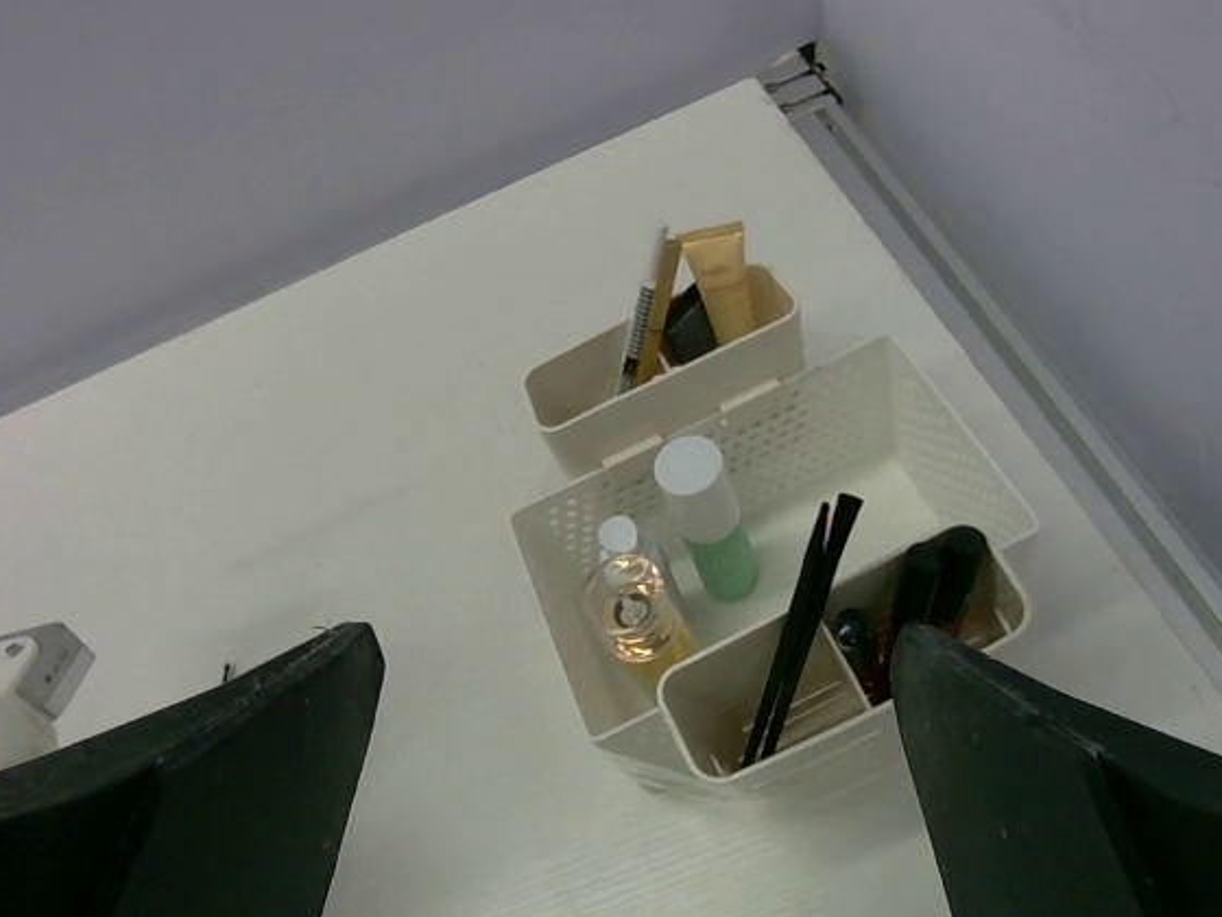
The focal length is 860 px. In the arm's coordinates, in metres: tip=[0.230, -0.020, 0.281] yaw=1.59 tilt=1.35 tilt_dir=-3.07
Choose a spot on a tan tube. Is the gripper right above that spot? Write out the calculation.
Tan tube: pixel (712, 249)
Spot straight below the gripper: (781, 852)
Offset right in the image ≈ 0.003 m
Offset up in the image ≈ 0.223 m
Image right, in the arm's axes = (cos(yaw), sin(yaw)) = (cos(1.59), sin(1.59)) = (-0.019, 1.000)
Image up, in the arm's axes = (-sin(yaw), cos(yaw)) = (-1.000, -0.019)
Move = offset right × image right + offset up × image up = 0.003 × (-0.019, 1.000) + 0.223 × (-1.000, -0.019) = (-0.223, -0.001) m
Goal = tip + move = (0.230, -0.020) + (-0.223, -0.001) = (0.007, -0.021) m
Distance to move = √((-0.223)² + (-0.001)²) = 0.223 m
Lined up (within 0.02 m)? 0.223 ≥ 0.02, so no
